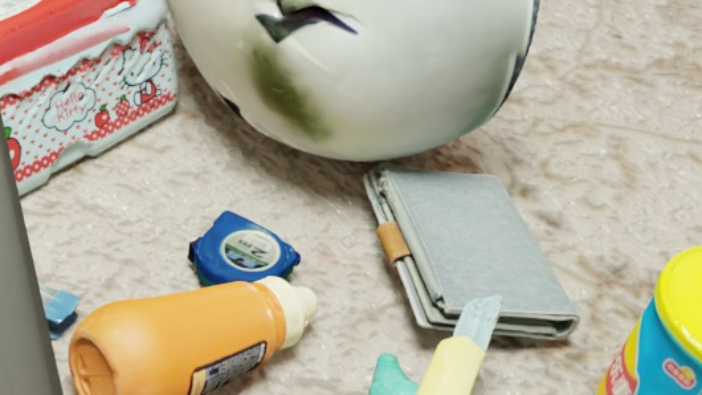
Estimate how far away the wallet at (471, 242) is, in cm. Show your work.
Opposite edges: (367, 173), (576, 326)
Actual size ≈ 15.8 cm
Size in pixels = √((576 - 367)² + (326 - 173)²) = 259 px
Focal length ≈ 1220 px
Depth = focal length × actual size / size in pixels = 1220 × 15.8 / 259 = 74.4 cm
